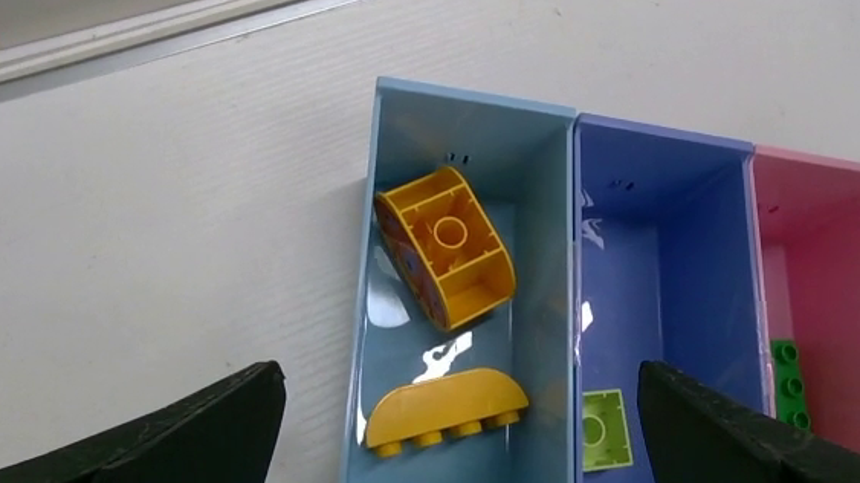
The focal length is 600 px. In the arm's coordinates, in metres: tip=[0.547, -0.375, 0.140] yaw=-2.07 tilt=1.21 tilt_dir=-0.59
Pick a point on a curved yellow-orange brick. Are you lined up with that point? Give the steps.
Curved yellow-orange brick: pixel (446, 411)
Spot straight below the gripper: (417, 415)
Offset right in the picture ≈ 0.011 m
Offset up in the picture ≈ 0.001 m
Picture right, in the arm's axes = (cos(yaw), sin(yaw)) = (cos(-2.07), sin(-2.07)) = (-0.479, -0.878)
Picture up, in the arm's axes = (-sin(yaw), cos(yaw)) = (0.878, -0.479)
Move = offset right × picture right + offset up × picture up = 0.011 × (-0.479, -0.878) + 0.001 × (0.878, -0.479) = (-0.004, -0.010) m
New position = tip + move = (0.547, -0.375) + (-0.004, -0.010) = (0.543, -0.385) m
Distance to move = √((-0.004)² + (-0.010)²) = 0.011 m
Lined up (within 0.02 m)? 0.011 < 0.02, so yes
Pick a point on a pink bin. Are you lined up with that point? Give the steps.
Pink bin: pixel (834, 271)
Spot straight below the gripper: (417, 415)
Offset right in the picture ≈ 0.196 m
Offset up in the picture ≈ 0.071 m
Picture right, in the arm's axes = (cos(yaw), sin(yaw)) = (cos(-2.07), sin(-2.07)) = (-0.479, -0.878)
Picture up, in the arm's axes = (-sin(yaw), cos(yaw)) = (0.878, -0.479)
Move = offset right × picture right + offset up × picture up = 0.196 × (-0.479, -0.878) + 0.071 × (0.878, -0.479) = (-0.032, -0.206) m
New position = tip + move = (0.547, -0.375) + (-0.032, -0.206) = (0.515, -0.581) m
Distance to move = √((-0.032)² + (-0.206)²) = 0.208 m
Lined up (within 0.02 m)? 0.208 ≥ 0.02, so no
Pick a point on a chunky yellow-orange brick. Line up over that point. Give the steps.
Chunky yellow-orange brick: pixel (446, 246)
Spot straight below the gripper: (417, 415)
Offset right in the picture ≈ 0.008 m
Offset up in the picture ≈ 0.062 m
Picture right, in the arm's axes = (cos(yaw), sin(yaw)) = (cos(-2.07), sin(-2.07)) = (-0.479, -0.878)
Picture up, in the arm's axes = (-sin(yaw), cos(yaw)) = (0.878, -0.479)
Move = offset right × picture right + offset up × picture up = 0.008 × (-0.479, -0.878) + 0.062 × (0.878, -0.479) = (0.051, -0.037) m
New position = tip + move = (0.547, -0.375) + (0.051, -0.037) = (0.598, -0.412) m
Distance to move = √(0.051² + (-0.037)²) = 0.063 m
Lined up before the move (within 0.02 m)? 0.063 ≥ 0.02, so no
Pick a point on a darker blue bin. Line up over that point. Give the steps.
Darker blue bin: pixel (659, 301)
Spot straight below the gripper: (417, 415)
Offset right in the picture ≈ 0.120 m
Offset up in the picture ≈ 0.060 m
Picture right, in the arm's axes = (cos(yaw), sin(yaw)) = (cos(-2.07), sin(-2.07)) = (-0.479, -0.878)
Picture up, in the arm's axes = (-sin(yaw), cos(yaw)) = (0.878, -0.479)
Move = offset right × picture right + offset up × picture up = 0.120 × (-0.479, -0.878) + 0.060 × (0.878, -0.479) = (-0.005, -0.134) m
New position = tip + move = (0.547, -0.375) + (-0.005, -0.134) = (0.542, -0.509) m
Distance to move = √((-0.005)² + (-0.134)²) = 0.134 m
Lined up before the move (within 0.02 m)? 0.134 ≥ 0.02, so no
